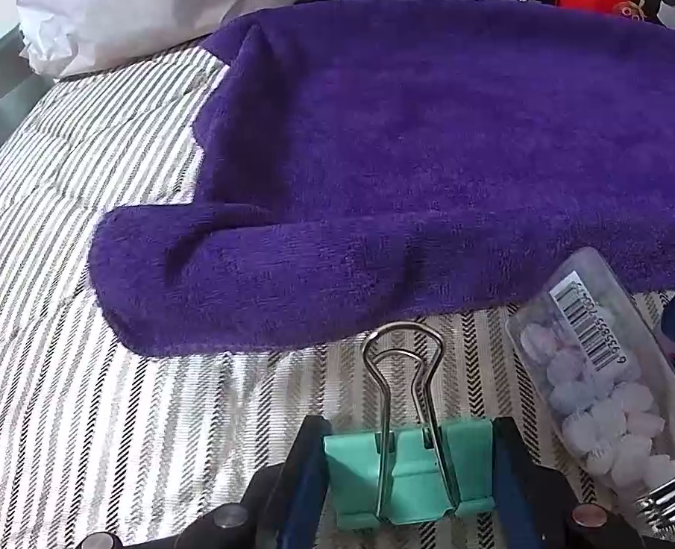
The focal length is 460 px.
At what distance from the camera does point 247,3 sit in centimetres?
30.8

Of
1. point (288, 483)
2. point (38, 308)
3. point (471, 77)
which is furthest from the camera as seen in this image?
point (471, 77)

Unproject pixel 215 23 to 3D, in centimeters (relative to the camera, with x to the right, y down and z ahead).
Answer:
(-9.9, -19.1, 30.4)

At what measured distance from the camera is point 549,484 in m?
0.077

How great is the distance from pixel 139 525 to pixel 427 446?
0.090 m

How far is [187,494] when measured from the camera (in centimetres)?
11.9

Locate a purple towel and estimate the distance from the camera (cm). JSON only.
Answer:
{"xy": [491, 168], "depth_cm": 18.7}

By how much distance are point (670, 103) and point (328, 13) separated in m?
0.226

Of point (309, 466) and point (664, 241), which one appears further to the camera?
point (664, 241)

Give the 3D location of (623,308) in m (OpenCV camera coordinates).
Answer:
(0.075, 0.008, 0.103)

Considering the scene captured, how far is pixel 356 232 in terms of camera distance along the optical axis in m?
0.123

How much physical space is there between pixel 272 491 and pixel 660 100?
0.306m

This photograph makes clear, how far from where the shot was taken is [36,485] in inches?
4.83

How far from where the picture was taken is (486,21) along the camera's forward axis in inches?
9.95

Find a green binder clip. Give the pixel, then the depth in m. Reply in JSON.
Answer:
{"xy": [410, 471], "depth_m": 0.103}

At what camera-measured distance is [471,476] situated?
101 millimetres

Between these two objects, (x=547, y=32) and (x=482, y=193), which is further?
(x=547, y=32)

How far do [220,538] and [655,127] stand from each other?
0.277 metres

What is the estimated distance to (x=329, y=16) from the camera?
0.252 m
